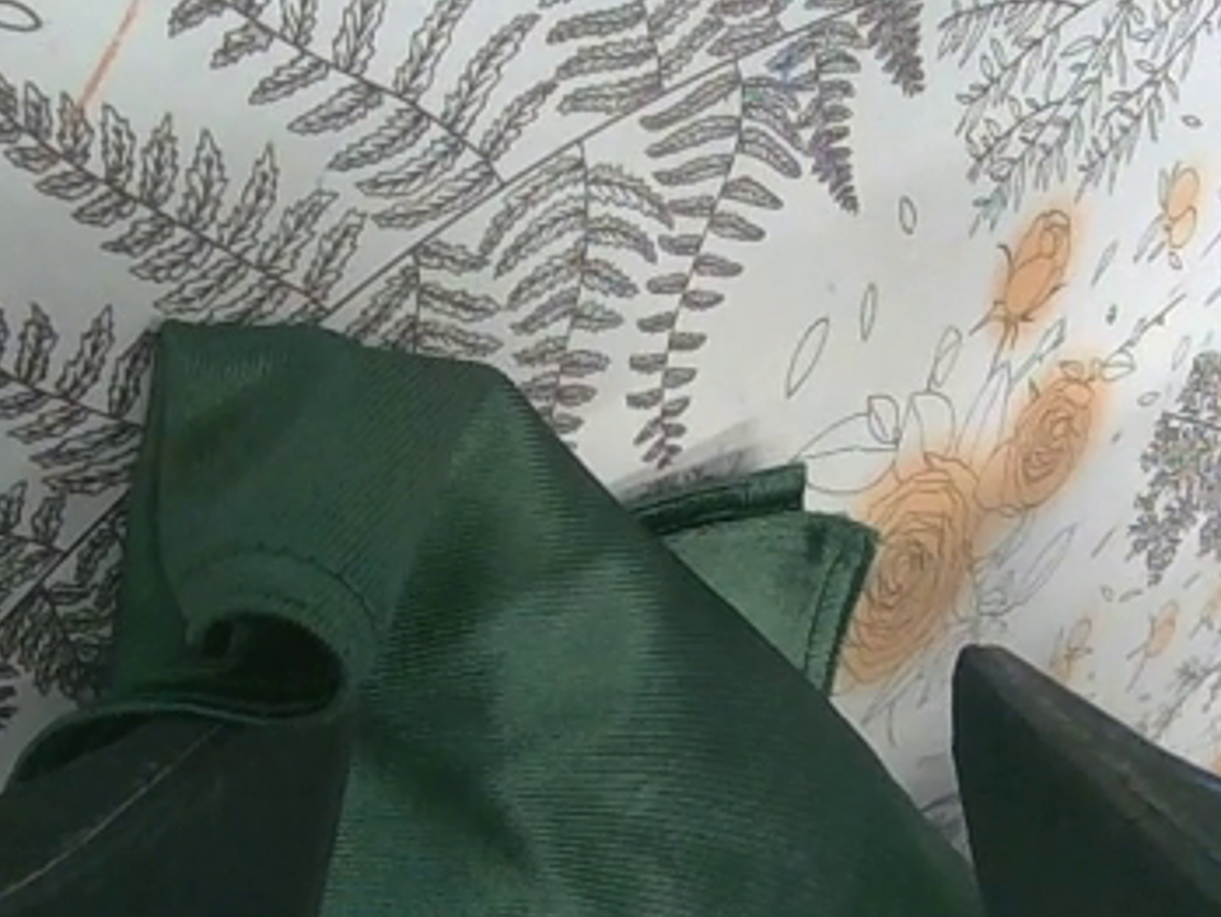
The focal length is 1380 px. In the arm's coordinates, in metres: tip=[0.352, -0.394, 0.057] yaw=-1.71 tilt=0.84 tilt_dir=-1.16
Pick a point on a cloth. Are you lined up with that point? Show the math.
Cloth: at (627, 859)
Spot straight below the gripper: (536, 604)
Error right in the picture ≈ 0.007 m
Error up in the picture ≈ -0.038 m
Picture right, in the arm's axes = (cos(yaw), sin(yaw)) = (cos(-1.71), sin(-1.71)) = (-0.139, -0.990)
Picture up, in the arm's axes = (-sin(yaw), cos(yaw)) = (0.990, -0.139)
Move = error right · picture right + error up · picture up = 0.007 · (-0.139, -0.990) + (-0.038) · (0.990, -0.139) = (-0.039, -0.002) m
Target = tip + move = (0.352, -0.394) + (-0.039, -0.002) = (0.313, -0.396) m
Distance to move = √((-0.039)² + (-0.002)²) = 0.039 m
Lined up (within 0.02 m)? 0.039 ≥ 0.02, so no
